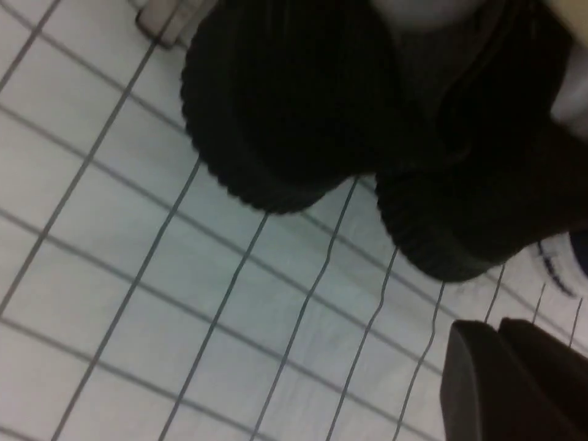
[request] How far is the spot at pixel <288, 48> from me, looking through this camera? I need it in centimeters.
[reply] Looking through the camera, the spot at pixel <288, 48> is about 20.8 cm away.
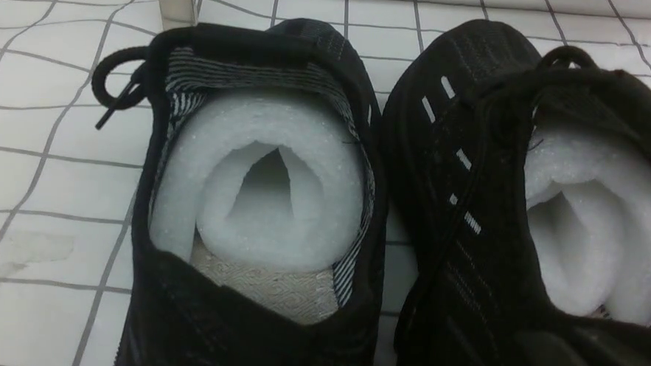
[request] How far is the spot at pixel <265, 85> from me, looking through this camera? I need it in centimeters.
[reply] Looking through the camera, the spot at pixel <265, 85> is about 21.3 cm away.
